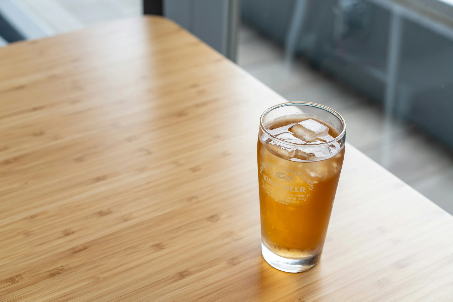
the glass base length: 48 mm
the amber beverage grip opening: 67 mm
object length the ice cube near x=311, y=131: 38 mm
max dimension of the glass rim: 73 mm
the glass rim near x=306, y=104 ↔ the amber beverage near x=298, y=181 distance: 81 mm
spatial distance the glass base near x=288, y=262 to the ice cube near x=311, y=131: 120 mm
